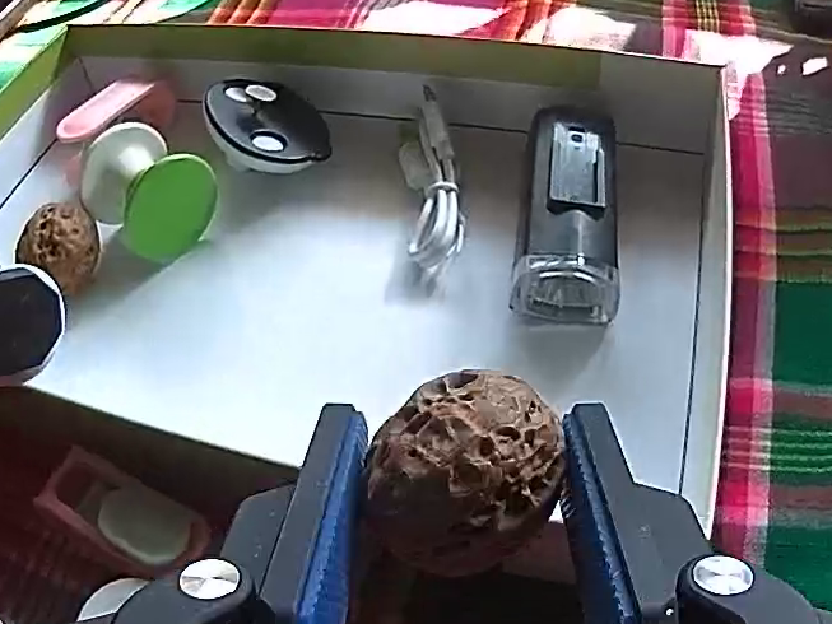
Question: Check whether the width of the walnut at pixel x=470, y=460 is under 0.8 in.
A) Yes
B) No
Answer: B)

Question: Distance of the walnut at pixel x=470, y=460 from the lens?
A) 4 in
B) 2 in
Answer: A)

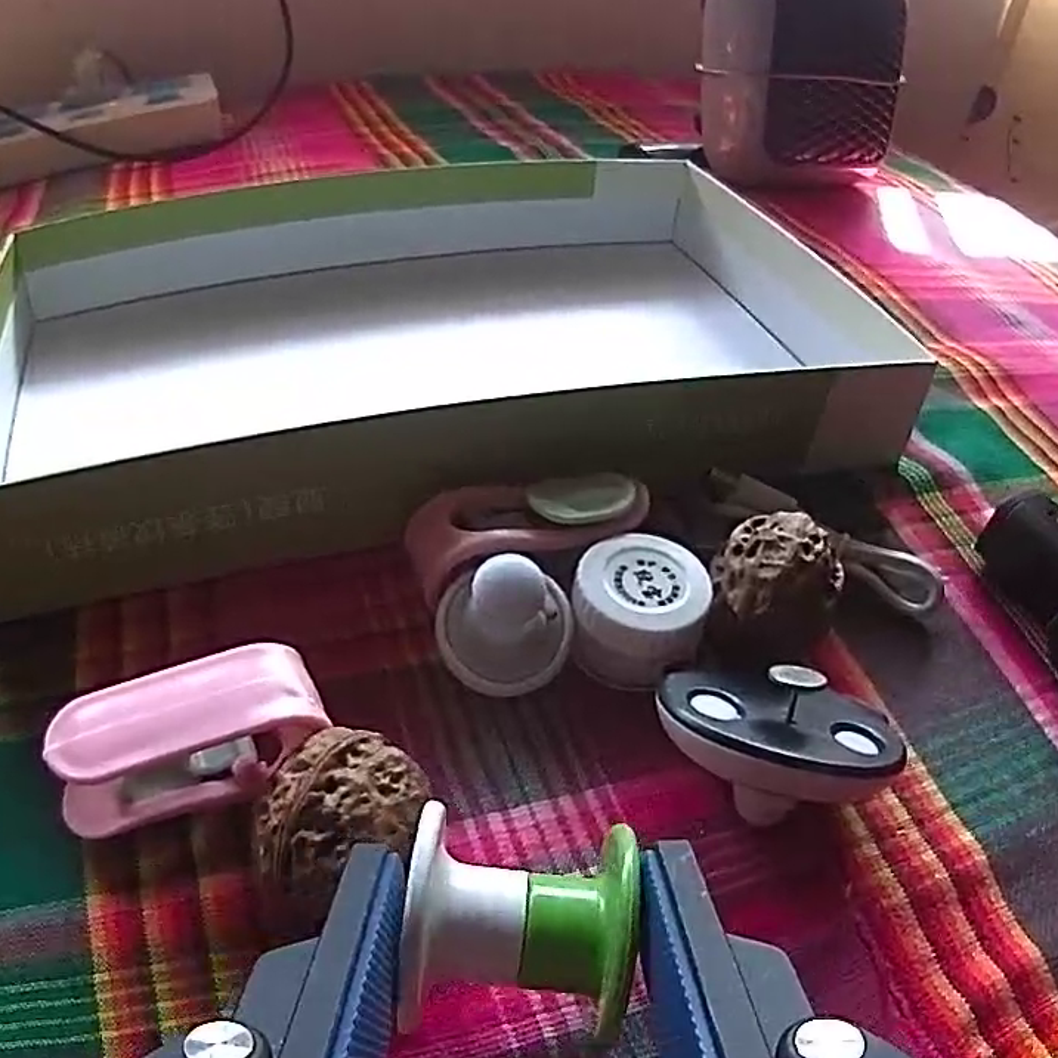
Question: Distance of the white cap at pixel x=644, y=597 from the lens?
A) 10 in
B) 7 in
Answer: B)

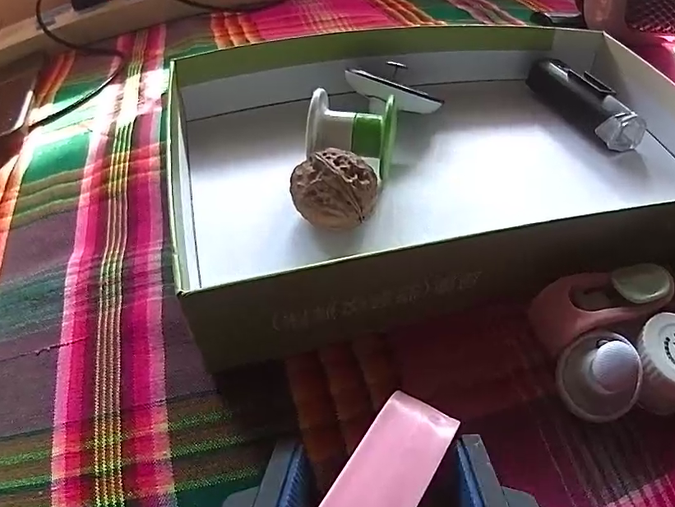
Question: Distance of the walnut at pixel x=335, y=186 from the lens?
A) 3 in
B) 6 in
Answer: B)

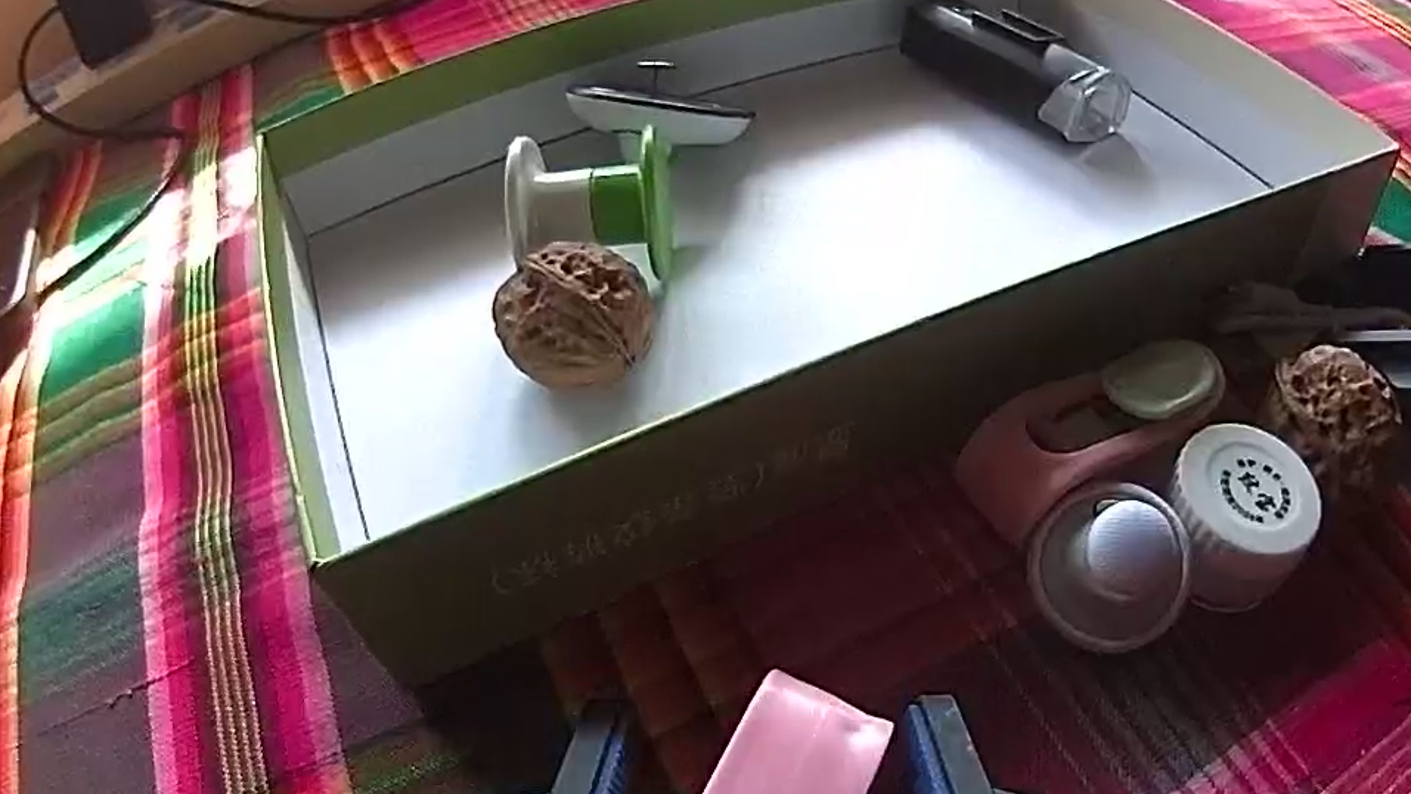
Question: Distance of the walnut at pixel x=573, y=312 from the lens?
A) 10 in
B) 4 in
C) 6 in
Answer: C)

